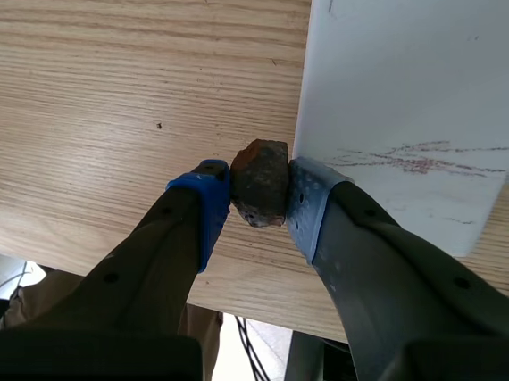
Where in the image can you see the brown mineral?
(261, 175)
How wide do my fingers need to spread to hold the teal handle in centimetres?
I can't find the teal handle in this picture.
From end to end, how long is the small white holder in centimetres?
I don't see the small white holder anywhere in the frame.
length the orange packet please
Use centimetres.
I'd need a view that shows the orange packet, and this one doesn't.
